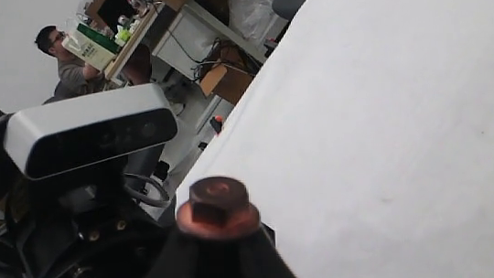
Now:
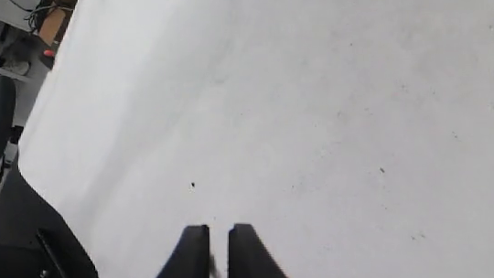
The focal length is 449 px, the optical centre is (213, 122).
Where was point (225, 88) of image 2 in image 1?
[393, 205]
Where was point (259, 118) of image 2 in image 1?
[426, 247]
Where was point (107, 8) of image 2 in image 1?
[282, 92]
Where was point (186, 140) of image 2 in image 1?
[342, 242]
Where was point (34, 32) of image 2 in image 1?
[196, 81]
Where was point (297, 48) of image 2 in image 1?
[481, 190]
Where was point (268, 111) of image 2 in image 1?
[438, 243]
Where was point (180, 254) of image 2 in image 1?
on the gripper
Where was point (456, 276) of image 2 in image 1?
out of view
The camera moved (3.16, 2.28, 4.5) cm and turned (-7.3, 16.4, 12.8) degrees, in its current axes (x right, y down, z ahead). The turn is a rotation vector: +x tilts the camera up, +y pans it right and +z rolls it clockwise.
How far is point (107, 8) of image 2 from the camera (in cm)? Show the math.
Same point in image 1: (282, 92)
Lens distortion: small
Corrected for the turn = (282, 92) rotated by (7.3, -16.4, -12.8) degrees = (138, 33)
Disparity in x = 138 − 107 = 31 px
Pixels from centre = 138 − 213 = -75 px
Depth = (focal length × move right − pixels from centre × move ahead) ÷ disparity = (449 × 3.16 − (-75) × 4.5) ÷ 31 = (1418.84 − (-337.5)) ÷ 31 = 1756.34 ÷ 31 = 56.7 cm
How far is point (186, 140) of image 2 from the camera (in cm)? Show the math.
Same point in image 1: (342, 242)
Lens distortion: small
Corrected for the turn = (342, 242) rotated by (7.3, -16.4, -12.8) degrees = (225, 163)
Disparity in x = 225 − 186 = 39 px
Pixels from centre = 225 − 213 = 12 px
Depth = (focal length × move right − pixels from centre × move ahead) ÷ disparity = (449 × 3.16 − 12 × 4.5) ÷ 39 = (1418.84 − 54) ÷ 39 = 1364.84 ÷ 39 = 35.0 cm
